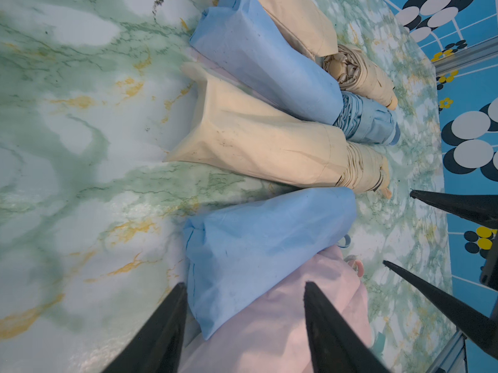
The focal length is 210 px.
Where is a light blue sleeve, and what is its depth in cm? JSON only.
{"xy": [249, 242], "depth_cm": 14.2}
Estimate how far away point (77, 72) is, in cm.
13.0
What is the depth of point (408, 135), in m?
0.465
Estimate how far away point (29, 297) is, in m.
0.111
